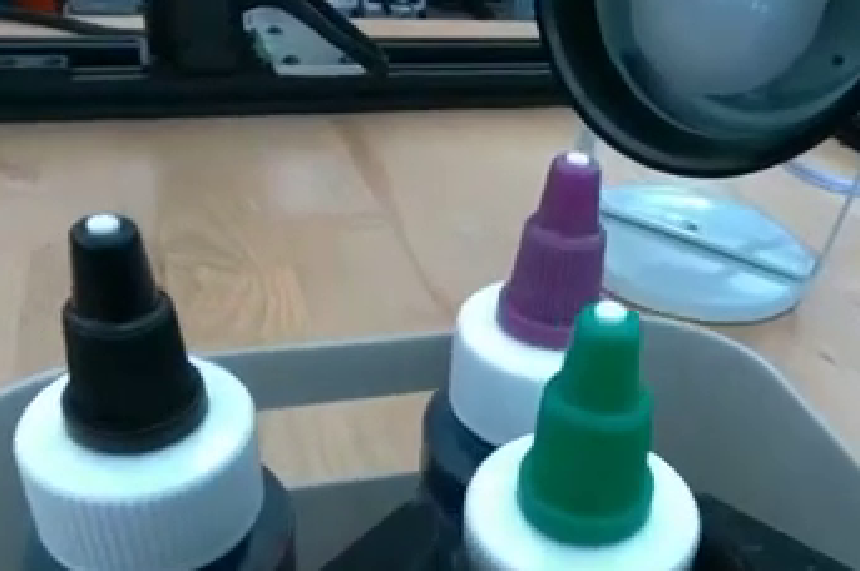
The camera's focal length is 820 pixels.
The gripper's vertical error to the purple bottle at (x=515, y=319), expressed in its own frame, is 26 millimetres up.
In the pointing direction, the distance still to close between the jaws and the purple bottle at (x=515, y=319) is 9 millimetres.
